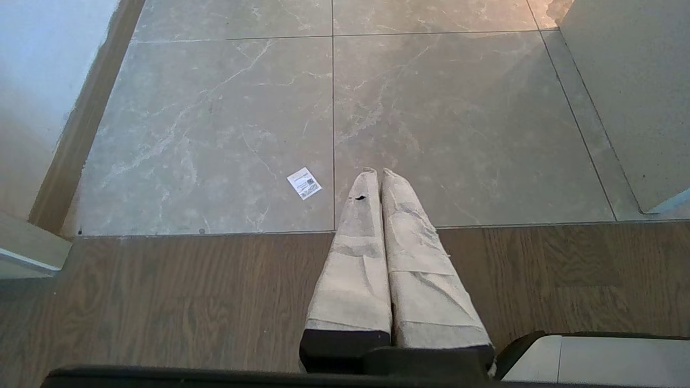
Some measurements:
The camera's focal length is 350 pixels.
3D distance between pixel (x=28, y=88) and pixel (x=157, y=42): 40 centimetres.
which nearer pixel (x=516, y=314) or pixel (x=650, y=361): Pixel (x=650, y=361).
camera proximity pixel (x=157, y=42) vs pixel (x=532, y=178): Pixel (x=532, y=178).
